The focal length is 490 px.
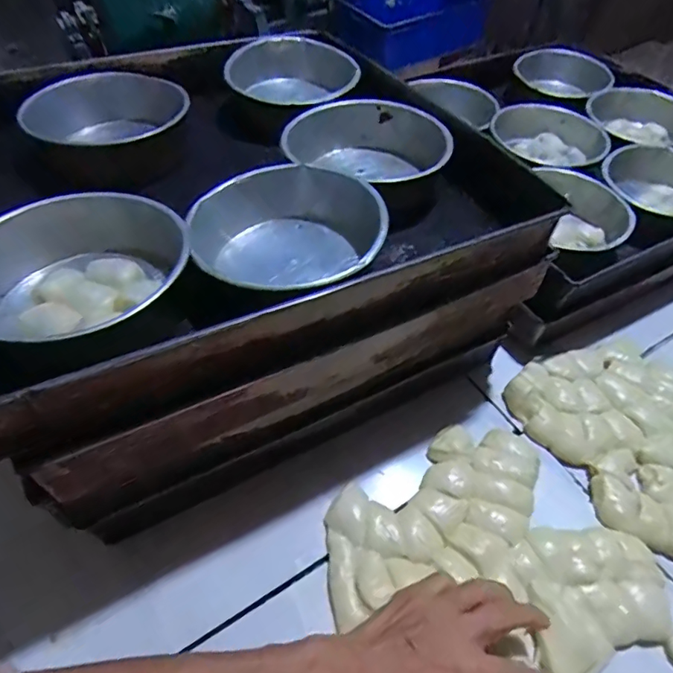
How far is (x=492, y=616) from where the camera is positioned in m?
0.336

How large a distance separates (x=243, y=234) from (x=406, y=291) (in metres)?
0.167

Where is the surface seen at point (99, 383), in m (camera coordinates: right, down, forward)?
(-0.136, 0.027, 0.281)

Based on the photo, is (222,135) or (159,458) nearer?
(159,458)

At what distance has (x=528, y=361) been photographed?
22.23 inches

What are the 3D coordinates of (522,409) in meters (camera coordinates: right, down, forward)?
(0.197, 0.078, 0.520)

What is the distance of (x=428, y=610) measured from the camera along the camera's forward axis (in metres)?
0.335

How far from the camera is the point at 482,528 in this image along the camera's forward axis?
0.436 m

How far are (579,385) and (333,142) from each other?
0.378 meters

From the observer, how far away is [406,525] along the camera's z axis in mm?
441

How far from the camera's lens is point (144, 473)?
368mm

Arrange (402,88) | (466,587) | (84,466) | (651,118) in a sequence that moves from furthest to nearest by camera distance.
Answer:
(651,118), (402,88), (466,587), (84,466)

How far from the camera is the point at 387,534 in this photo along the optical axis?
1.425ft

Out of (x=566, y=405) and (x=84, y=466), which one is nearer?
(x=84, y=466)

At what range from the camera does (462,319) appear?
1.455 ft

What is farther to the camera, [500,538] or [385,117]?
[385,117]

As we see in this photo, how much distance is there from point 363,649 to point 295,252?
30.0cm

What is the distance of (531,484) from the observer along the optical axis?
468 mm

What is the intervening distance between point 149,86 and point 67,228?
0.265m

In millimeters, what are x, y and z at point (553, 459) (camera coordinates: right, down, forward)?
(217, 123, 492)

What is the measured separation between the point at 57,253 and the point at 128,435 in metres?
0.188

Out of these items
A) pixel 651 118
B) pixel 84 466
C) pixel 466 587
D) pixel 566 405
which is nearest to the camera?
pixel 84 466

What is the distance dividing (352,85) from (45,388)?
0.490 m
